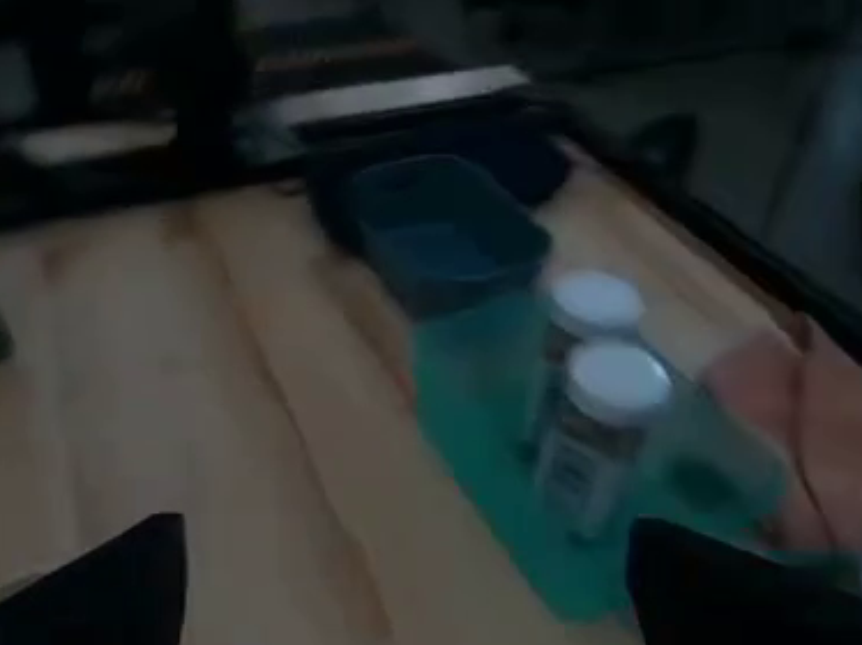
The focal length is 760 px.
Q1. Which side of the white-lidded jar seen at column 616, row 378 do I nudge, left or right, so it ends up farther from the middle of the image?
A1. left

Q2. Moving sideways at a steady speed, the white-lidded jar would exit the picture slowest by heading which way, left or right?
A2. left

